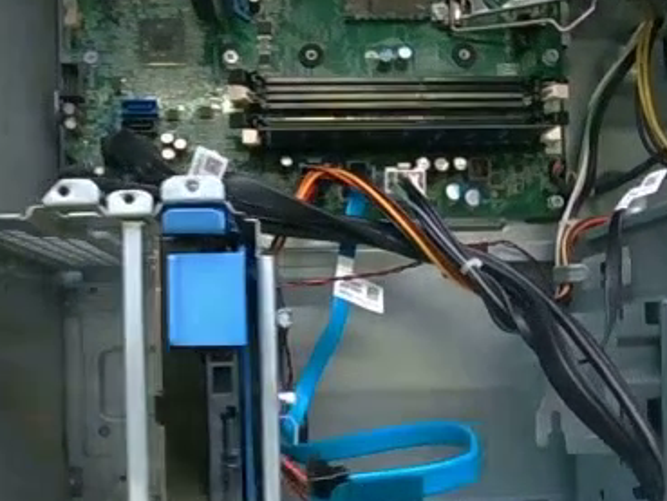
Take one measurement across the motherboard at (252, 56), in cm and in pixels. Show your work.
True size ≈ 24.2 cm
Edge pixels: (62, 56), (563, 56)
Apparent size = 563 − 62 = 501 px
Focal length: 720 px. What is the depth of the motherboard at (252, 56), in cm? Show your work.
Depth = focal length × true size / apparent size = 720 × 24.2 / 501 = 34.8 cm
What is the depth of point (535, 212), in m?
0.35
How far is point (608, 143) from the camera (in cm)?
36.0
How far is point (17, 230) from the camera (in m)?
0.22
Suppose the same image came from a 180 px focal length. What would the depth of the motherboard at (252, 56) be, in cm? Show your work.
Depth = focal length × true size / apparent size = 180 × 24.2 / 501 = 8.7 cm
